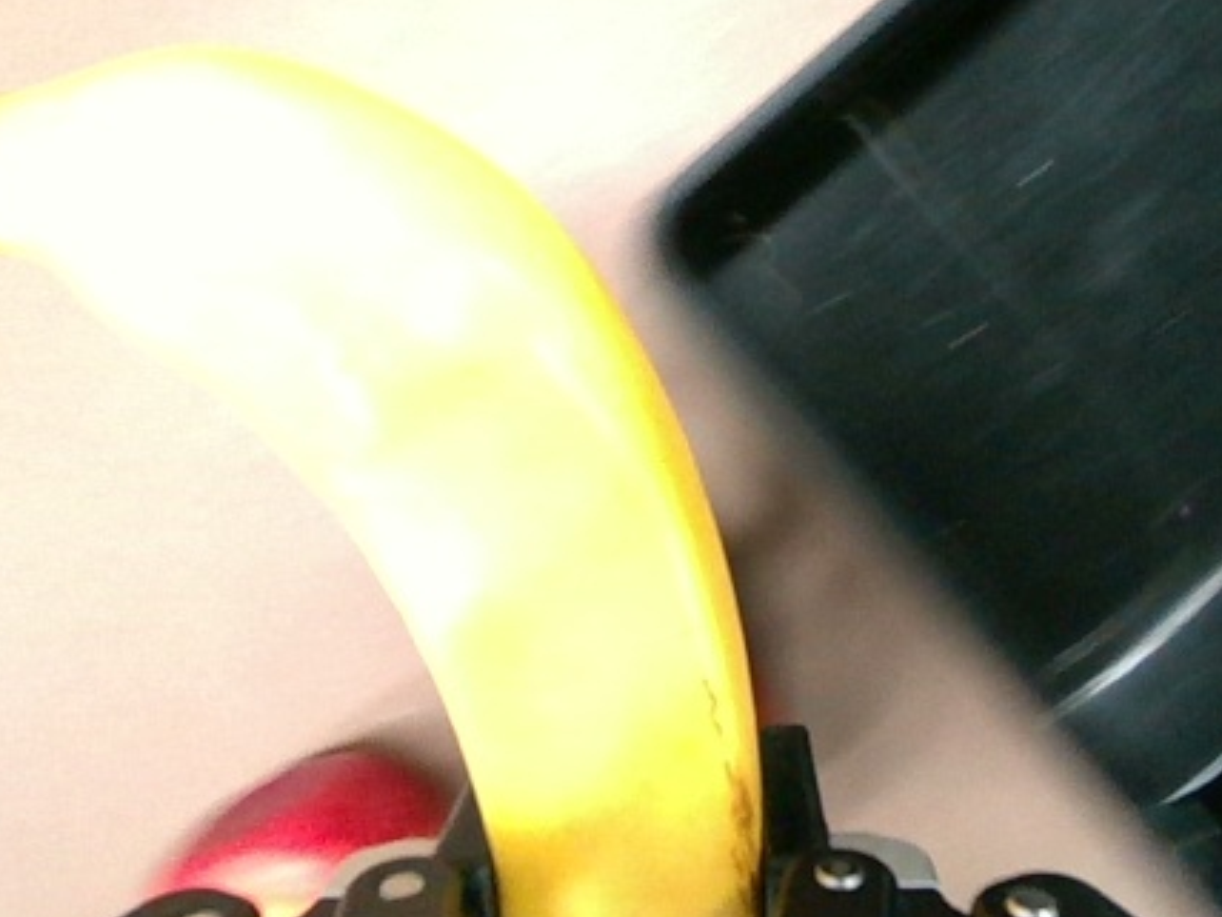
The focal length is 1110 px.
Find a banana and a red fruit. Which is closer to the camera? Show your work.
Banana: at (249, 215), depth ≈ 10.2 cm
Red fruit: at (284, 838), depth ≈ 26.2 cm
Comparison: 10.2 < 26.2
Closer: banana
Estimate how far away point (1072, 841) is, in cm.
32.5
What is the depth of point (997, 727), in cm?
32.0
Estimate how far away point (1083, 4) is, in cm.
29.6
